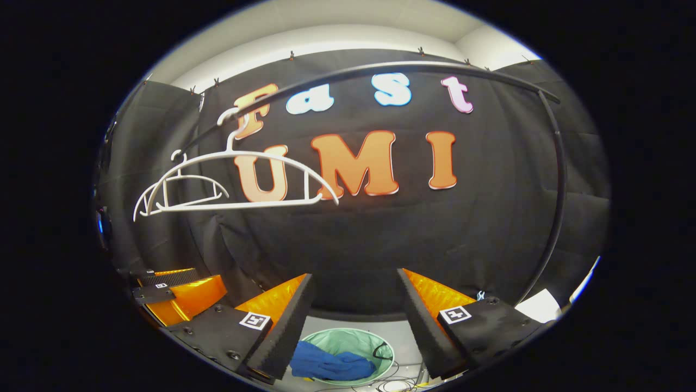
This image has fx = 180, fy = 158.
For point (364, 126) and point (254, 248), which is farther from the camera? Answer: Point (254, 248) is the farther one.
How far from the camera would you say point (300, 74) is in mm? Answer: Point (300, 74) sits about 691 millimetres away.
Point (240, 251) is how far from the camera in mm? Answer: About 850 millimetres from the camera.
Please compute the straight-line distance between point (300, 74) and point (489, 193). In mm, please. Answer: About 1300 millimetres, straight-line.
